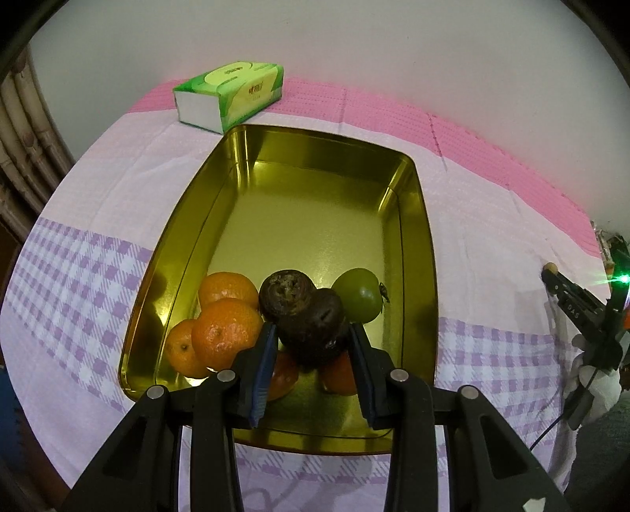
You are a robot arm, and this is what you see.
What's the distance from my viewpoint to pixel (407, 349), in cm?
Its depth is about 15.8 centimeters.
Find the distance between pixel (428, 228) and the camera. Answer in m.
Roughly 0.158 meters from the viewpoint.
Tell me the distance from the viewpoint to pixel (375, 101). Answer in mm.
Pixel (375, 101) sits about 346 millimeters away.
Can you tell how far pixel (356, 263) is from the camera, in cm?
It's roughly 19.3 centimeters from the lens.
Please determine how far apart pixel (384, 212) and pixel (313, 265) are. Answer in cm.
Straight line: 9.2 centimeters.
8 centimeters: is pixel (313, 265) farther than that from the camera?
yes
